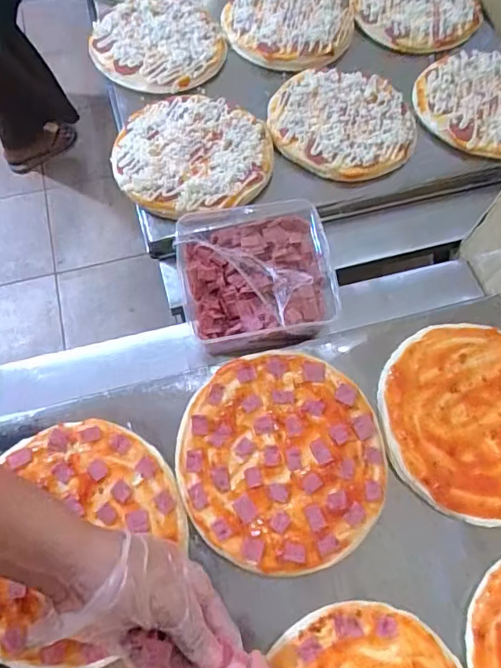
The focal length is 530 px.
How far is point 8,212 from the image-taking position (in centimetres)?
156.0

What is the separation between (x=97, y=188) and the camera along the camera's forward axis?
1.687 m

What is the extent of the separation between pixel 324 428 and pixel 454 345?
6.72 inches

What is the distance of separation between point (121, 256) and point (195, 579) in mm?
1178

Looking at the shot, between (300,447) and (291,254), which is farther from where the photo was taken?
(291,254)

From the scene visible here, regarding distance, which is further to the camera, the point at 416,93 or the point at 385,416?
the point at 416,93

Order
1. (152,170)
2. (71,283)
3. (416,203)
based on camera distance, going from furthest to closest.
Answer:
(71,283), (416,203), (152,170)

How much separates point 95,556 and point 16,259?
1271 millimetres

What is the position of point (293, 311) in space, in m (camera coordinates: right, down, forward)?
(0.048, -0.026, 0.591)

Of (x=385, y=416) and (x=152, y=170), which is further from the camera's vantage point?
(x=152, y=170)

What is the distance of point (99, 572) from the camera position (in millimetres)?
373

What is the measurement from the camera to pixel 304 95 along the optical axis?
0.713 m

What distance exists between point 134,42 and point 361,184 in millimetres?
393

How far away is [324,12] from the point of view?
0.786 meters

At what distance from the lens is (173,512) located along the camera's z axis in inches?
20.25

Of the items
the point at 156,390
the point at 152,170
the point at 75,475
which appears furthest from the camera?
the point at 152,170

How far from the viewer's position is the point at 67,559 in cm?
36.8

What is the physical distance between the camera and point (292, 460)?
1.751 feet

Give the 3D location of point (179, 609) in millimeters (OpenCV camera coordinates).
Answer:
(-49, 187, 379)

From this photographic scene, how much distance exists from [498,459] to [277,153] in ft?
1.444

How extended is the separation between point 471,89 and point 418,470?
53.3 cm

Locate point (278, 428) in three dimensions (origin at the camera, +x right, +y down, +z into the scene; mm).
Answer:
(28, 94, 543)

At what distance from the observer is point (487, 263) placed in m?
0.658
